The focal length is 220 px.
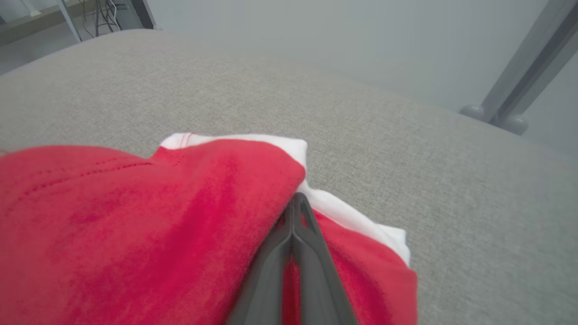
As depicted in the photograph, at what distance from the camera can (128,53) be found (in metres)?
0.28

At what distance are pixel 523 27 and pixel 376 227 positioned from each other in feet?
1.41

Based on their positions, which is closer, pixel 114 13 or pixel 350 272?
pixel 350 272

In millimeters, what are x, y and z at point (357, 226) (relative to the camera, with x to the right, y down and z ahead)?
(33, 22, 107)

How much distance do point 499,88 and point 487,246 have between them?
0.40 meters

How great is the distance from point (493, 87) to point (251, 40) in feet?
1.78

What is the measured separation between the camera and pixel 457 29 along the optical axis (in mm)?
342

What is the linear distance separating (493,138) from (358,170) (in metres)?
0.13

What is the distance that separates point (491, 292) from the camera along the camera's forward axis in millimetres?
98

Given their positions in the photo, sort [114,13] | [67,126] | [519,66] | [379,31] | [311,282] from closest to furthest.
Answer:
[311,282], [67,126], [519,66], [379,31], [114,13]

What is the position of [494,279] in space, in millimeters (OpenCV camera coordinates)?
(98, 47, 102)

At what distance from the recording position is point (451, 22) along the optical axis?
1.121 feet

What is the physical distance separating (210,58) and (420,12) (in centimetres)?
35.1

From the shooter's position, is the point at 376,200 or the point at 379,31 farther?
the point at 379,31

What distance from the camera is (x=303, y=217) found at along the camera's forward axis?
0.09m

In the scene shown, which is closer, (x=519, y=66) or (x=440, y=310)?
(x=440, y=310)

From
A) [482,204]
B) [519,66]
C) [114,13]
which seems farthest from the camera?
[114,13]

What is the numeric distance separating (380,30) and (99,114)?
1.504ft

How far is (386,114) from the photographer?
198mm

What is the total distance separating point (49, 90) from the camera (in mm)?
228

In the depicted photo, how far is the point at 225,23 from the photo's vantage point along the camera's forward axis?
0.60 metres

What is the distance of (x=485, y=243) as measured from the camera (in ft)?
0.37

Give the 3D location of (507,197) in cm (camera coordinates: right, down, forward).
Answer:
(13.6, 1.0, 13.4)
